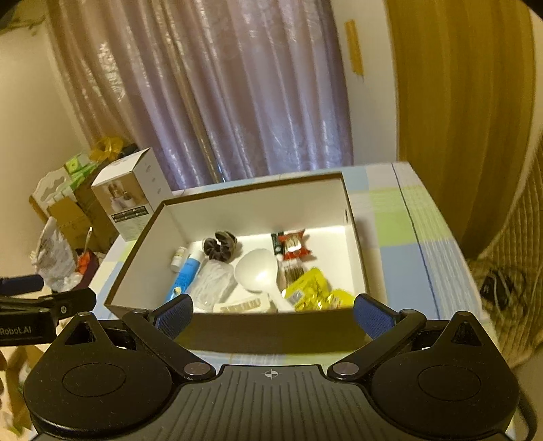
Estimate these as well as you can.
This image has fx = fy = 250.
What's nearer the camera in this picture, the surface at (55,266) or the surface at (207,157)? the surface at (55,266)
Quick check: how far is the red snack pack at (294,245) from the dark scrunchie at (220,245)? ~5.7 inches
Tell me the distance between the surface at (248,373) and the white spoon at (258,269). ~14.0 inches
Now find how far the surface at (464,88) is from the white product carton at (128,193). ~33.4 inches
Which is the closer of the two, the white spoon at (258,269) or the dark scrunchie at (220,245)? the white spoon
I want to know how far the surface at (105,118) is from the surface at (207,157). ~34.1 inches
If you measured straight from the surface at (244,177) to the blue tube at (185,279) with a ruler, what would you get? ~50.9 inches
Tell me how far into the scene the red snack pack at (294,245) sits, measured from the camera. ~16.6 inches
